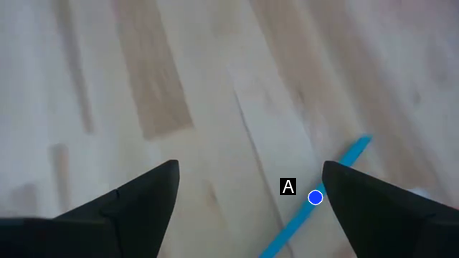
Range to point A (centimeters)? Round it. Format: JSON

{"value_cm": 19}

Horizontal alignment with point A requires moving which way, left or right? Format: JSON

{"value": "right"}

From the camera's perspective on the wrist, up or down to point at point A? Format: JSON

{"value": "down"}

